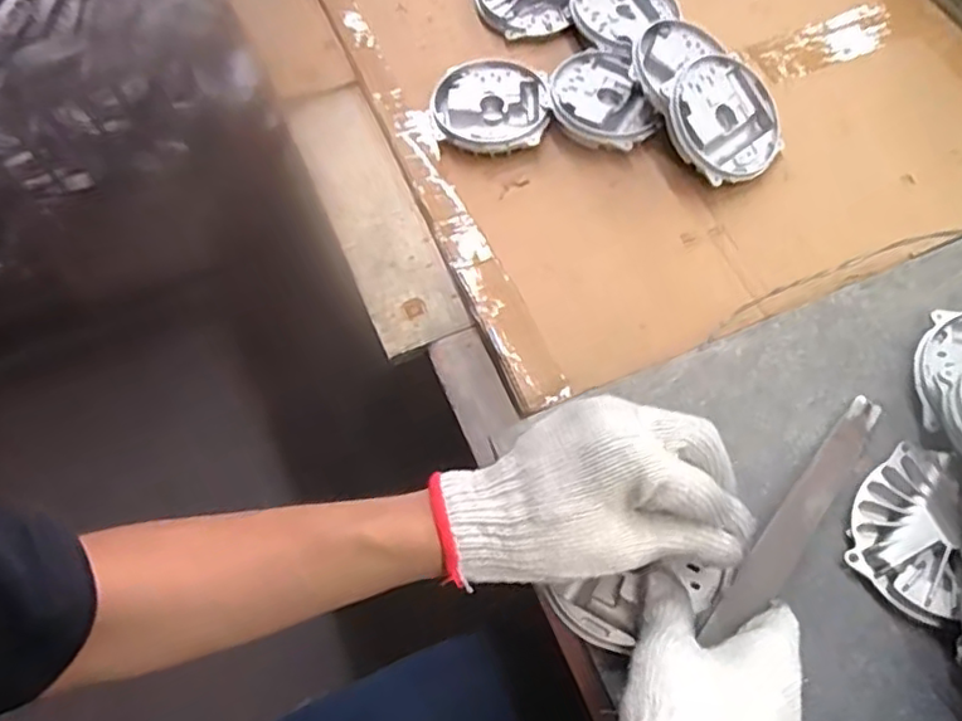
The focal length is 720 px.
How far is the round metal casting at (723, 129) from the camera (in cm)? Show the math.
Edge pixels: (720, 54), (720, 187)
Real size ≈ 11.8 cm
Size in pixels = 187 - 54 = 133 px
Depth = focal length * real size / size in pixels = 720 * 11.8 / 133 = 63.9 cm
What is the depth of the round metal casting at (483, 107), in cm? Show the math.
Edge pixels: (429, 107), (550, 108)
Real size ≈ 11.2 cm
Size in pixels = sqrt((550 - 429)^2 + (108 - 107)^2) = 121 px
Depth = focal length * real size / size in pixels = 720 * 11.2 / 121 = 66.6 cm
